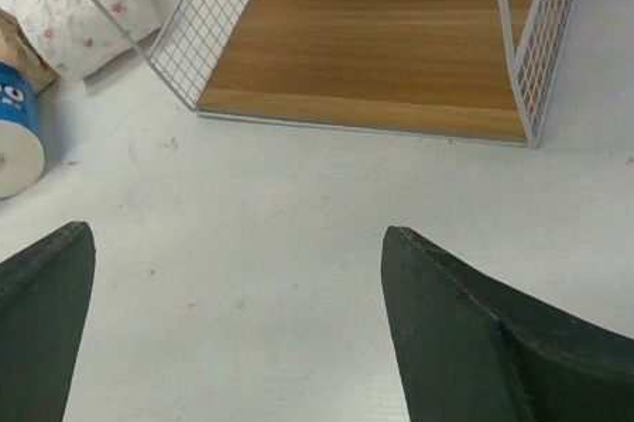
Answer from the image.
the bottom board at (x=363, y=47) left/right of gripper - right
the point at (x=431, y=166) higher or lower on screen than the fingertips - higher
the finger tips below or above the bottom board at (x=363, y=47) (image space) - below
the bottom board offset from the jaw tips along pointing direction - 313 millimeters
